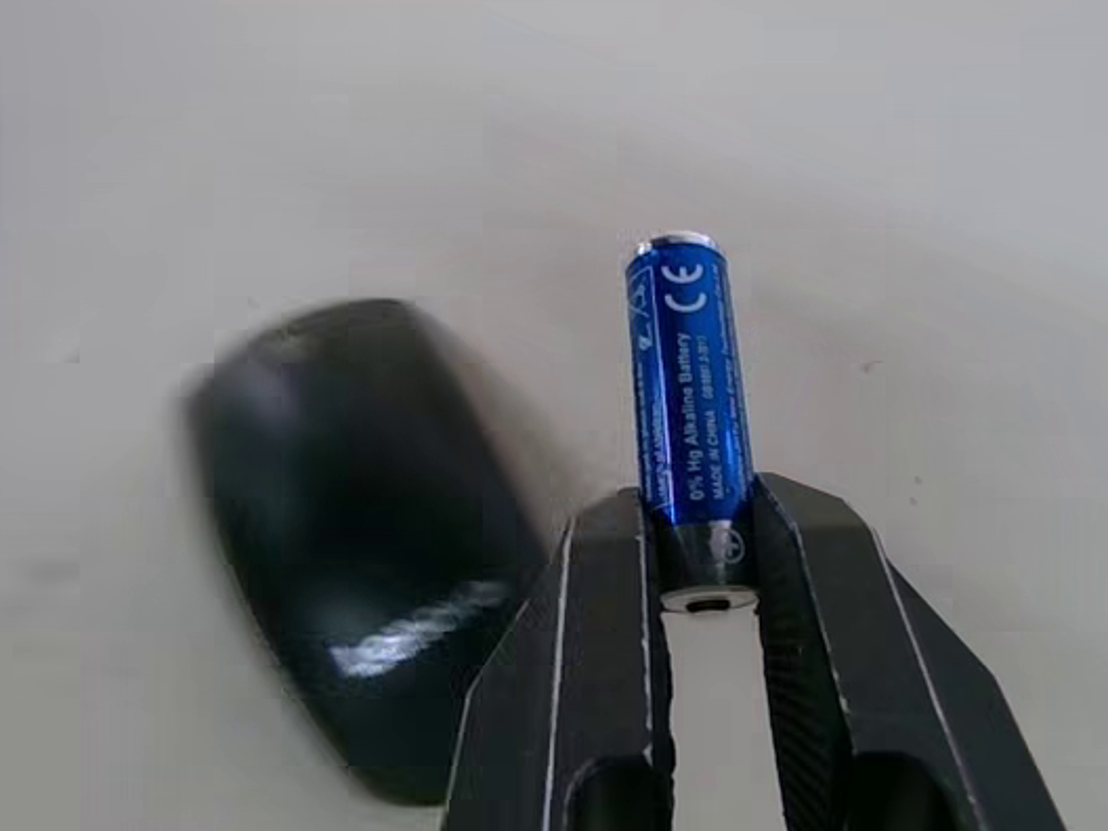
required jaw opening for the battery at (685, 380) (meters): 0.013
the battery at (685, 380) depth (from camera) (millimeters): 101
